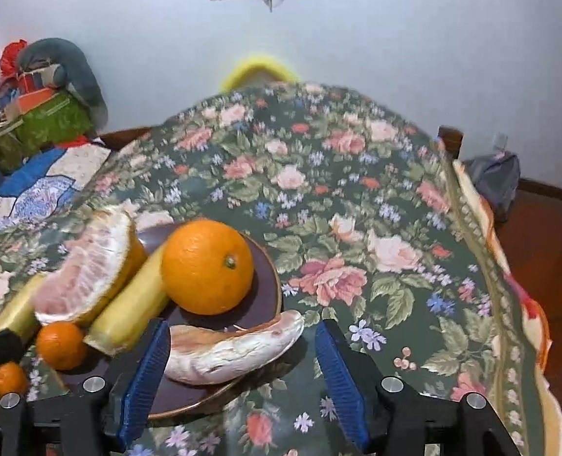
Query: what depth is the spot at column 405, row 351 at
A rough figure will do. Reply in plain English.
Result: From the lens, the spot at column 405, row 351 is about 20 cm away.
Query: If I'm looking through this camera, how far away is the spot at column 492, row 317? A rough figure will do. Reply in plain English.
Result: From the viewpoint of this photo, the spot at column 492, row 317 is 20 cm away.
Query: Is the spot at column 295, row 433 or is the spot at column 398, row 191 the farther one from the camera? Reply in plain English.
Result: In terms of distance to the camera, between the spot at column 295, row 433 and the spot at column 398, row 191 the larger belongs to the spot at column 398, row 191.
